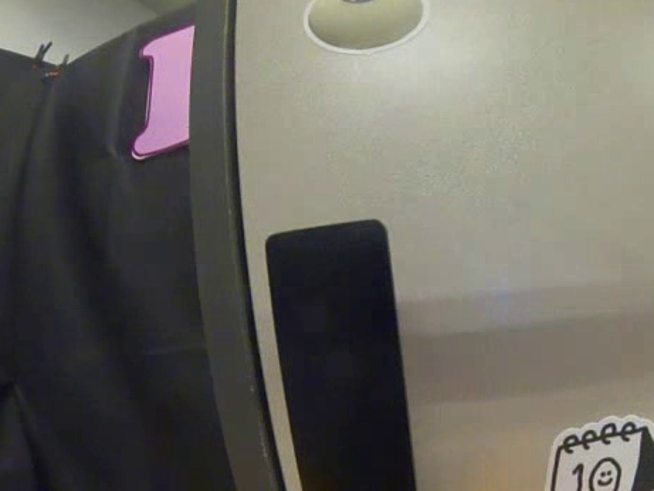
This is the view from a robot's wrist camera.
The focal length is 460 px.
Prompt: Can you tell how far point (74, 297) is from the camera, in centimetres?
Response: 64.5 centimetres

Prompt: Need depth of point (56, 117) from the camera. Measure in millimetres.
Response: 737 millimetres

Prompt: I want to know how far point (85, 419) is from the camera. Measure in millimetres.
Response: 600 millimetres

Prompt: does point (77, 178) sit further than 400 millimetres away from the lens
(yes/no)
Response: yes

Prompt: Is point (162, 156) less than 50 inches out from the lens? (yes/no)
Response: yes

